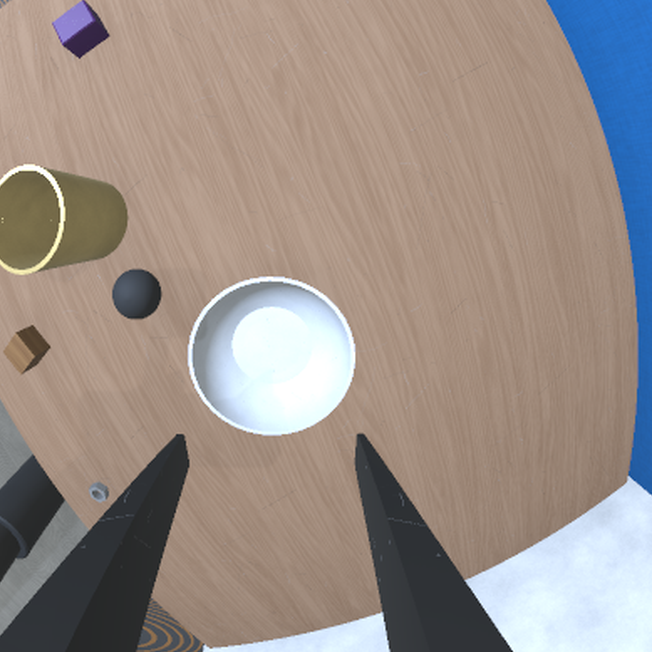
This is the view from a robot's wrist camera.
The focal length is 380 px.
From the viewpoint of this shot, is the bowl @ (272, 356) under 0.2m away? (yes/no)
No.
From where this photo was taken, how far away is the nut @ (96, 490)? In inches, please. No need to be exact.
13in.
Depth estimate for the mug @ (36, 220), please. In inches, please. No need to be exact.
9in.
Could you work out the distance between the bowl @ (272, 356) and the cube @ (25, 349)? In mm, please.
223mm.
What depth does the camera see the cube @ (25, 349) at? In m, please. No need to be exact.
0.25m.
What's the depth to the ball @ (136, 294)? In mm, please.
248mm.
